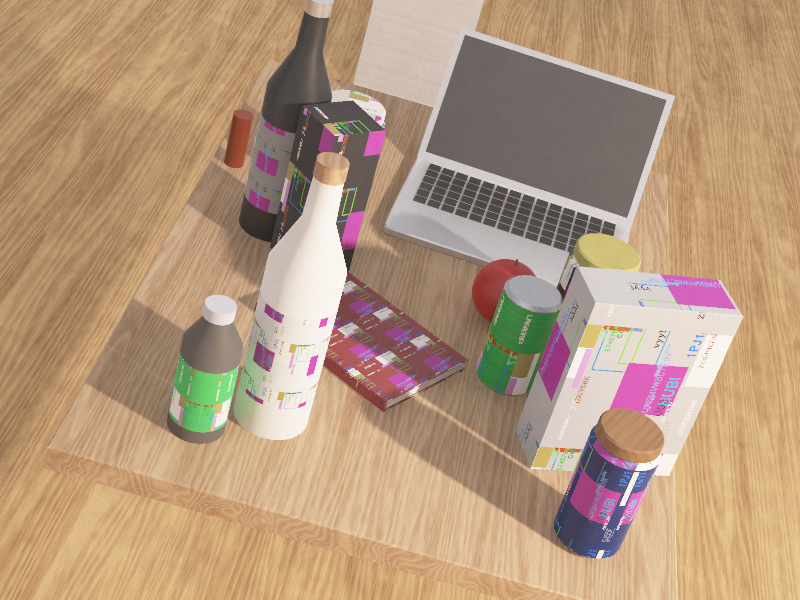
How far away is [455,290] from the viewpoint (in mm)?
1708

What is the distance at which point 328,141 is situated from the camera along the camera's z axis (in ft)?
5.086

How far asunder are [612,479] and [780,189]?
9.026 ft

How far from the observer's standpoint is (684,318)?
1.381 metres

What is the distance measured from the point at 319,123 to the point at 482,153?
421 mm

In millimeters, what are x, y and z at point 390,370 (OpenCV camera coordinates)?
(-10, 76, 1524)

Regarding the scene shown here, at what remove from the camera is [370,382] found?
4.915ft

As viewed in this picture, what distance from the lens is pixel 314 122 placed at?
1.566m

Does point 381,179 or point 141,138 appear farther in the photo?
point 141,138

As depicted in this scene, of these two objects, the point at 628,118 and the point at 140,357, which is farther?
the point at 628,118

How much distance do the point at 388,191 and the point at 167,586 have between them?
76.4 cm

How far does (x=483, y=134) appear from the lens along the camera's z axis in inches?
75.97

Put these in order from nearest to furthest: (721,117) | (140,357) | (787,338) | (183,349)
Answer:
(183,349) < (140,357) < (787,338) < (721,117)

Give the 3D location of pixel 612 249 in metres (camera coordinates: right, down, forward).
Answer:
(0.237, -0.056, 1.584)

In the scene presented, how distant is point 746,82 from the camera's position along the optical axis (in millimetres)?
4463

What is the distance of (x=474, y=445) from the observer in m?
1.476

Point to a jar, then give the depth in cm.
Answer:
(609, 483), 131.9 cm

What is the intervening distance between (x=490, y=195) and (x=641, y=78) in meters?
2.528

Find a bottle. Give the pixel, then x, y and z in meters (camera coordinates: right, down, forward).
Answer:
(283,120), at (-0.132, -0.203, 1.606)
